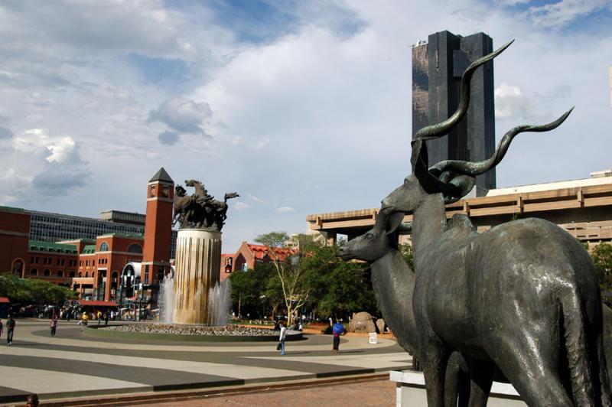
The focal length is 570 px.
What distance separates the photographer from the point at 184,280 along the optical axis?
3047 centimetres

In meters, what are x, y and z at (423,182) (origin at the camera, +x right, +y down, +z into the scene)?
(1.02, -0.18, 4.97)

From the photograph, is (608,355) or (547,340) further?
(608,355)

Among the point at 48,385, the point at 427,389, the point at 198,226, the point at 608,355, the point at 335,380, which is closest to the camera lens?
the point at 608,355

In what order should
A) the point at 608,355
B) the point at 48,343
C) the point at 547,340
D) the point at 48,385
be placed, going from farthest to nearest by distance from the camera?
1. the point at 48,343
2. the point at 48,385
3. the point at 608,355
4. the point at 547,340

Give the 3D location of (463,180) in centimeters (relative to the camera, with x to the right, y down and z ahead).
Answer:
(146, -21, 528)

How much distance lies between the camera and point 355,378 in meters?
16.6

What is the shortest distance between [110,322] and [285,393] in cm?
4298

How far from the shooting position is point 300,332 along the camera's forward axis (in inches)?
1519

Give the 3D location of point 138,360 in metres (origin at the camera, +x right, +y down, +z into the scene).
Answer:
(-5.73, 5.36, 19.42)

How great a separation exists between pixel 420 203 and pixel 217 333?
26.7 metres

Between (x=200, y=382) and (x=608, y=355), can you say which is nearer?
(x=608, y=355)

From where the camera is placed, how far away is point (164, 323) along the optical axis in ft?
106

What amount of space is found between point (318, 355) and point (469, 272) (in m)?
21.5

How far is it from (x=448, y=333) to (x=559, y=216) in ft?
210

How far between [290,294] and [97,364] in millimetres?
35308

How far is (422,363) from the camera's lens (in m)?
4.63

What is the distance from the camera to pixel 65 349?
76.4ft

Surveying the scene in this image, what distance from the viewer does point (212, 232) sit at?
103ft

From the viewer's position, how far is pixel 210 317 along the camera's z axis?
31.7 meters

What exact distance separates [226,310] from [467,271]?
30.4 m

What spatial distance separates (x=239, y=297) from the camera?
231ft
